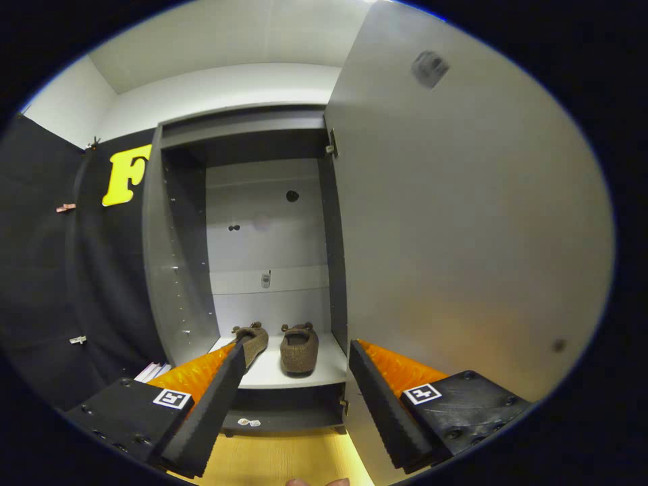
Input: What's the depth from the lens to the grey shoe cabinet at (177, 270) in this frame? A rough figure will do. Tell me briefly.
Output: Around 0.39 m.
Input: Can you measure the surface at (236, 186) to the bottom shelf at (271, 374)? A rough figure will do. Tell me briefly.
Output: That's roughly 0.55 m.
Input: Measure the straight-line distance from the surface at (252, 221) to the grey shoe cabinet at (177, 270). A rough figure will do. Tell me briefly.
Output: I get 0.26 m.
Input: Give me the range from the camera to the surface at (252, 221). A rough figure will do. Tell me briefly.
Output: About 0.58 m.
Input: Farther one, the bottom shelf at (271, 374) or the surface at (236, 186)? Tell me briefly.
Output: That's the surface at (236, 186).
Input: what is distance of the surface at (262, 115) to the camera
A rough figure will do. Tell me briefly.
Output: It's about 0.37 m away.
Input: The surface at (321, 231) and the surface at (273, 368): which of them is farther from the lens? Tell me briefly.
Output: The surface at (321, 231).
